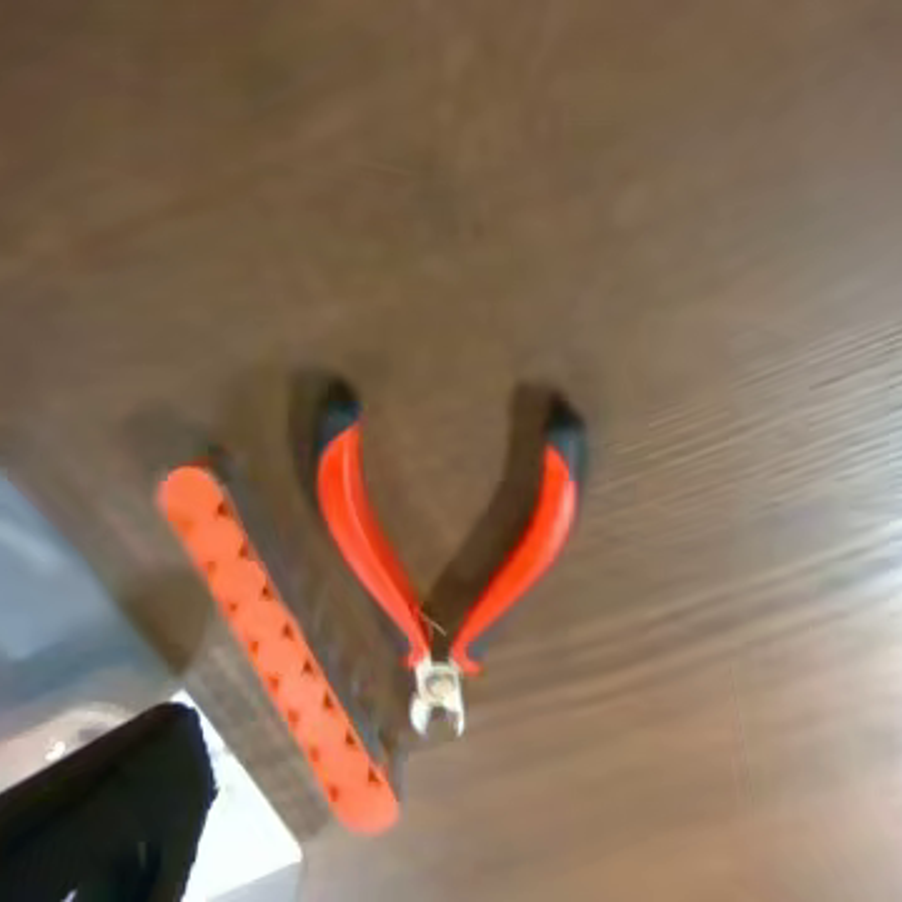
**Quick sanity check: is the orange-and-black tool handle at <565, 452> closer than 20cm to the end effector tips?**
Yes

